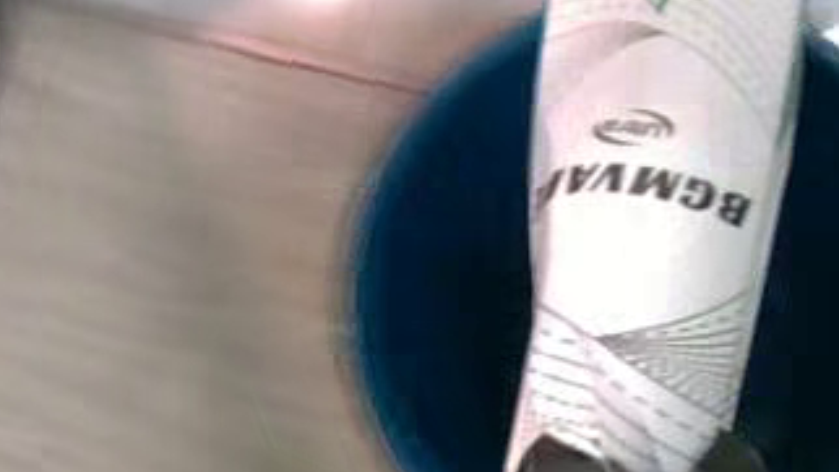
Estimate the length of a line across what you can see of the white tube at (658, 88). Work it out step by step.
True size ≈ 3.3 cm
Endpoints: (537, 75), (791, 103)
Size in pixels = √((791 − 537)² + (103 − 75)²) = 256 px
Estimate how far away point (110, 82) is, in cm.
95.5
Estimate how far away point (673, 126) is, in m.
0.123
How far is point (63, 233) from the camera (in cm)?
92.3
